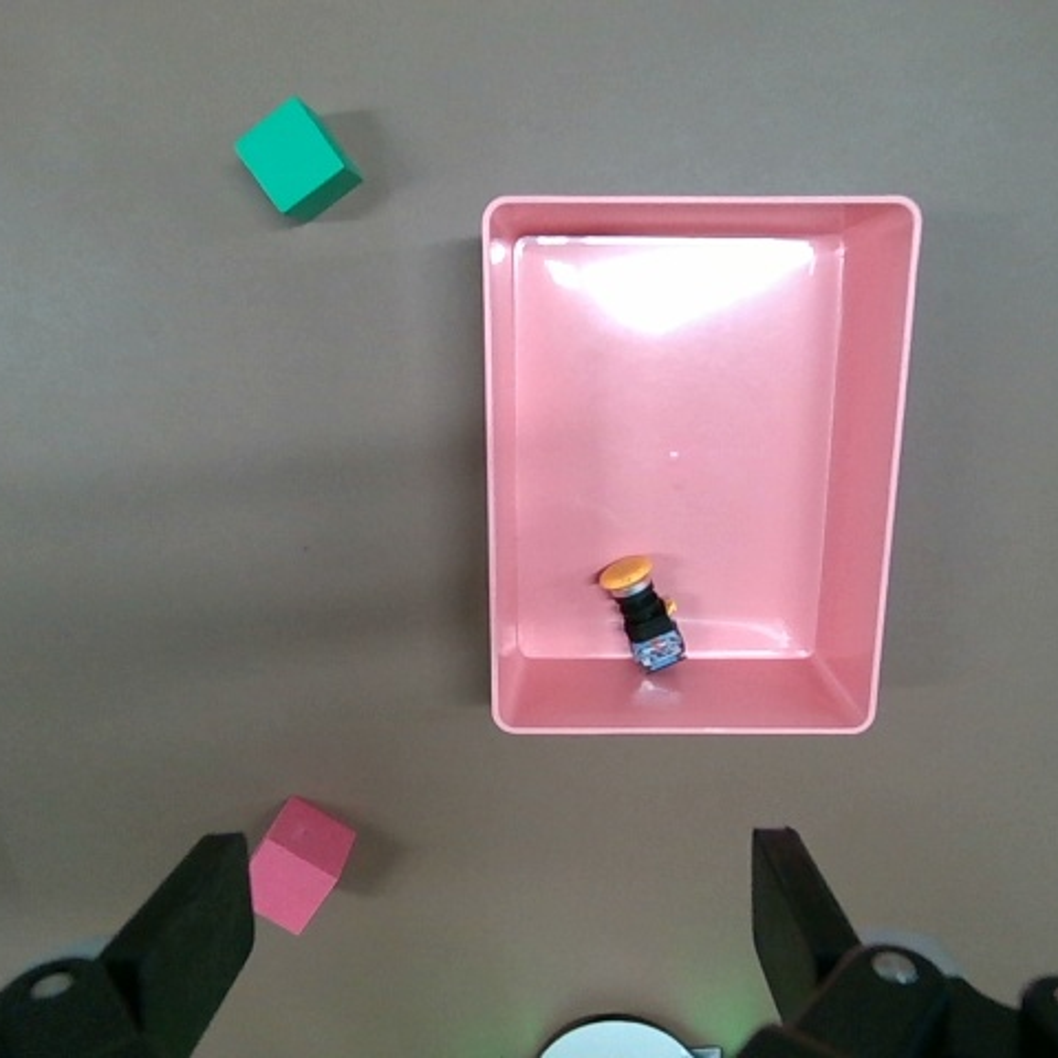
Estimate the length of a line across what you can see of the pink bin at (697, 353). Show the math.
Physical span: about 32.4 cm
Edge pixels: (701, 200), (704, 733)
Span in the image = sqrt((704 - 701)^2 + (733 - 200)^2) = 533 px
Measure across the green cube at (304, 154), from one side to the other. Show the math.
Physical span: about 5.2 cm
Edge pixels: (263, 186), (332, 135)
Span in the image = sqrt((332 - 263)^2 + (186 - 135)^2) = 86 px
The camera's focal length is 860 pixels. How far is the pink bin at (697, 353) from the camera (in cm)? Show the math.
Depth = focal length * physical span / span in the image = 860 * 32.4 / 533 = 52.3 cm
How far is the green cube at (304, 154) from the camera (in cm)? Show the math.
Depth = focal length * physical span / span in the image = 860 * 5.2 / 86 = 52.0 cm
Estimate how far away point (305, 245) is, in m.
0.566
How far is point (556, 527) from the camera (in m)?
0.613
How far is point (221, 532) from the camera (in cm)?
61.7
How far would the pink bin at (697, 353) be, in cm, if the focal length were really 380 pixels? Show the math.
Depth = focal length * physical span / span in the image = 380 * 32.4 / 533 = 23.1 cm
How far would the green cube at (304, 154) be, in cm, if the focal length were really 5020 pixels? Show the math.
Depth = focal length * physical span / span in the image = 5020 * 5.2 / 86 = 303.5 cm
